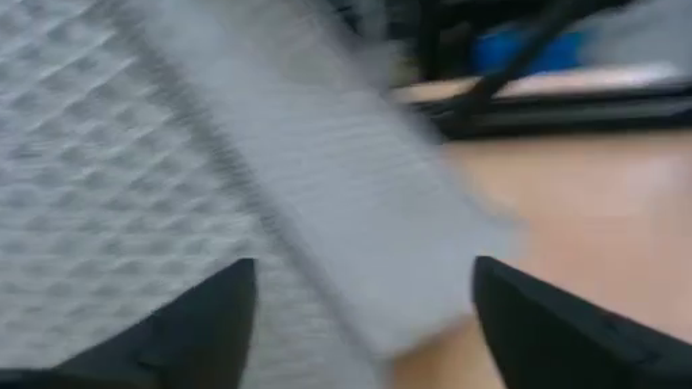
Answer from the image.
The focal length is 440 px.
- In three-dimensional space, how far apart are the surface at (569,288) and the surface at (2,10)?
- approximately 28.8 centimeters
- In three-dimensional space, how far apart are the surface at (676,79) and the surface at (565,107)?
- approximately 10.5 centimeters
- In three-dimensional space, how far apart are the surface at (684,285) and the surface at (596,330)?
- approximately 24.4 centimeters
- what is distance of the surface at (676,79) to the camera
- approximately 43.5 centimeters
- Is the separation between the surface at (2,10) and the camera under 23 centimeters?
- yes
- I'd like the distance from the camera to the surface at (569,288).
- approximately 26.4 centimeters
